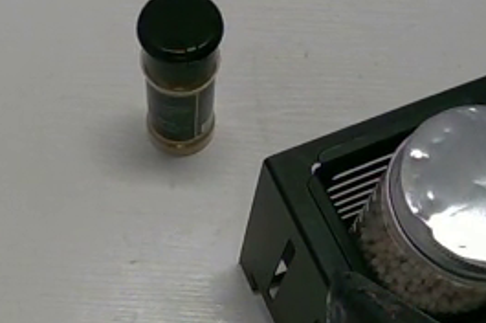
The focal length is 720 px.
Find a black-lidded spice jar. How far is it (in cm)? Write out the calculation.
Location: (182, 24)
Endpoints: (143, 71), (217, 71)
Size in the image = 217 − 143 = 74 px
True size ≈ 3.6 cm
Distance = focal length × true size / size in the image = 720 × 3.6 / 74 = 35.0 cm
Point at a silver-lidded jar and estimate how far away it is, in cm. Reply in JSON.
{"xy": [475, 208], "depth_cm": 22.2}
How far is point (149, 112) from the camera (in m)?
0.406
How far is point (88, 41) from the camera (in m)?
0.460
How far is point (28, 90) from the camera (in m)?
0.448
